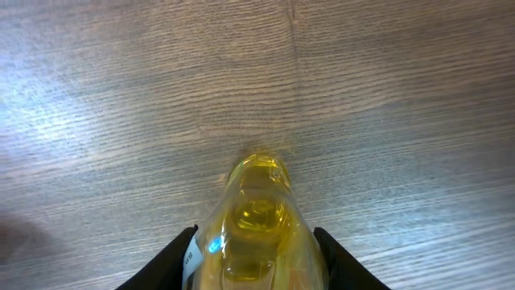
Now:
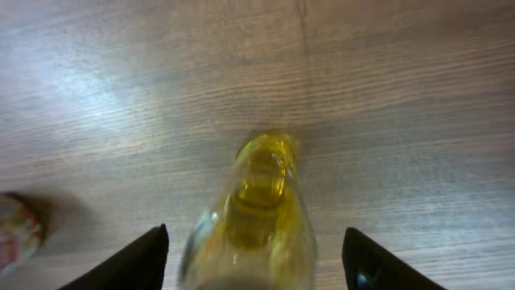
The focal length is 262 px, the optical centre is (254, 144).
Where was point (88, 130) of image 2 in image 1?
[49, 142]
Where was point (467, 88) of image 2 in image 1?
[440, 89]
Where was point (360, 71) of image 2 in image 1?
[346, 73]
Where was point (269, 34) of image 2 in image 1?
[258, 35]
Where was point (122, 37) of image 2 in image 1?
[93, 35]
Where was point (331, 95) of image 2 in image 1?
[320, 97]
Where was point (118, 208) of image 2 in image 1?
[86, 231]
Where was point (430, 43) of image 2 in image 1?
[408, 47]
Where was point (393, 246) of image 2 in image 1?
[383, 246]
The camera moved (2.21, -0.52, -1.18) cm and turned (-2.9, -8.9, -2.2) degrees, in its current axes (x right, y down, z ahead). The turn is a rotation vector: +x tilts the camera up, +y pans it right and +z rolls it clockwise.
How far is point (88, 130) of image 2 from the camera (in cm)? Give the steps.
Match in image 1: (49, 142)
Lens distortion: small
With the camera's turn undone = (49, 142) rotated by (2.9, 8.9, 2.2) degrees = (108, 123)
Disparity in x = 108 − 88 = 20 px
Pixels from centre = 108 − 254 = -146 px
Depth = (focal length × move right − pixels from centre × move ahead) ÷ disparity = (262 × 2.21 − (-146) × (-1.18)) ÷ 20 = (579.02 − 172.28) ÷ 20 = 406.74 ÷ 20 = 20.3 cm
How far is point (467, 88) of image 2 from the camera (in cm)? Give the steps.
Match in image 1: (440, 89)
Lens distortion: small
With the camera's turn undone = (440, 89) rotated by (2.9, 8.9, 2.2) degrees = (515, 75)
Disparity in x = 515 − 467 = 48 px
Pixels from centre = 515 − 254 = 261 px
Depth = (focal length × move right − pixels from centre × move ahead) ÷ disparity = (262 × 2.21 − 261 × (-1.18)) ÷ 48 = (579.02 − (-307.98)) ÷ 48 = 887 ÷ 48 = 18.5 cm
